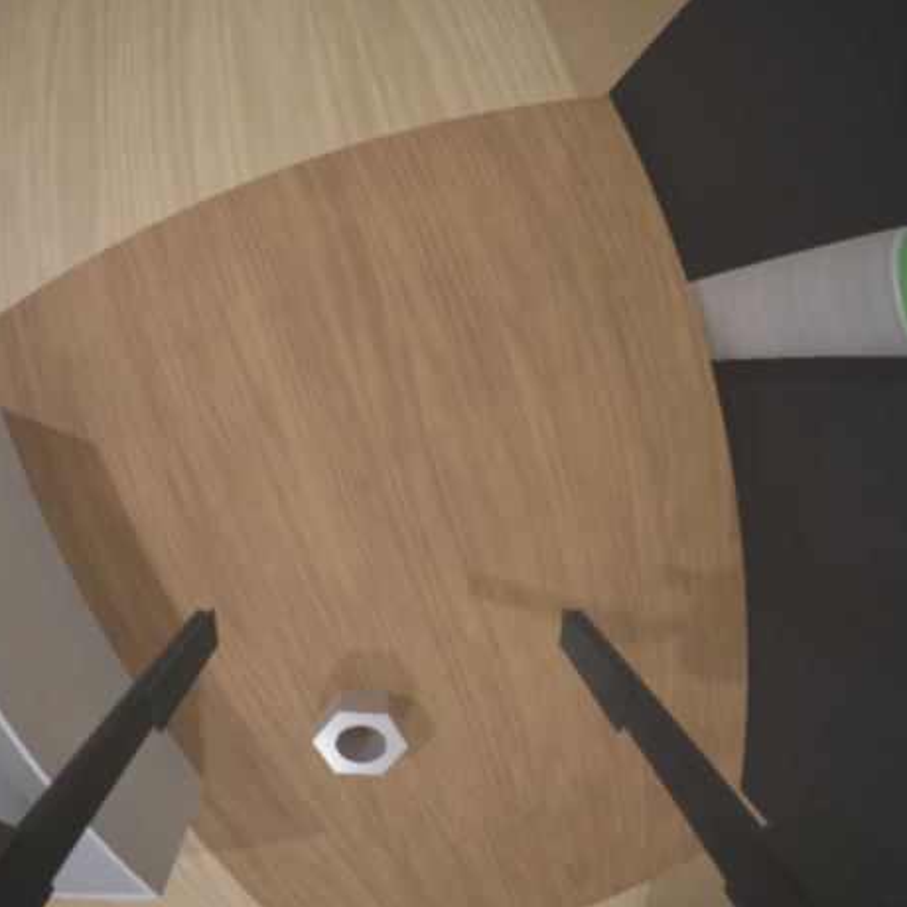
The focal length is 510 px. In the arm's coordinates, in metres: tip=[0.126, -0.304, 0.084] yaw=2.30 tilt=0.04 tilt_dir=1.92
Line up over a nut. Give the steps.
Nut: pixel (361, 748)
Going straight down, the gripper lands at: (380, 521)
Error right in the image ≈ -0.010 m
Error up in the image ≈ -0.117 m
Image right, in the arm's axes = (cos(yaw), sin(yaw)) = (cos(2.30), sin(2.30)) = (-0.666, 0.746)
Image up, in the arm's axes = (-sin(yaw), cos(yaw)) = (-0.746, -0.666)
Move = error right · image right + error up · image up = -0.010 · (-0.666, 0.746) + (-0.117) · (-0.746, -0.666) = (0.094, 0.070) m
New position = tip + move = (0.126, -0.304) + (0.094, 0.070) = (0.220, -0.234) m
Distance to move = √(0.094² + 0.070²) = 0.117 m
Lined up before moving (within 0.02 m)? 0.117 ≥ 0.02, so no
